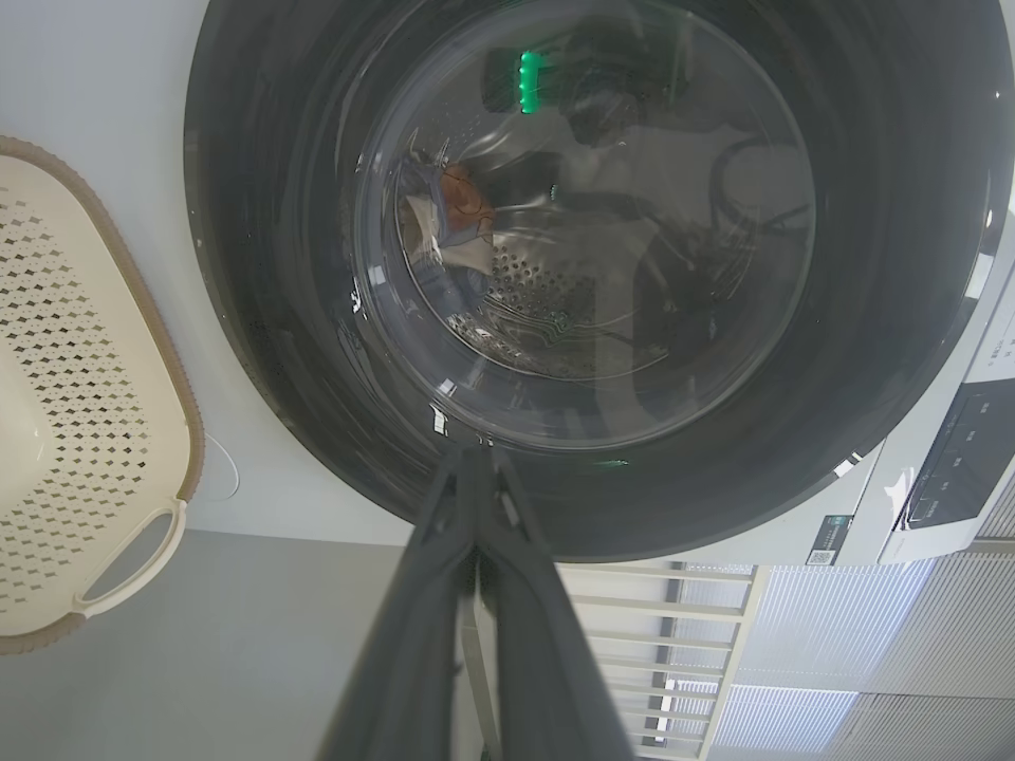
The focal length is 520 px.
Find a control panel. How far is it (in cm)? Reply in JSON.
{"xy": [977, 443], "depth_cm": 35.9}
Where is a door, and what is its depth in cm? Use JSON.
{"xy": [257, 348], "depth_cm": 34.7}
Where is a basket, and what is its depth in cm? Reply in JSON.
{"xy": [121, 337], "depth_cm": 39.8}
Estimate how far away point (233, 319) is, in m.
0.34
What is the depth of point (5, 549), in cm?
37.3
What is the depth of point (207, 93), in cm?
27.8
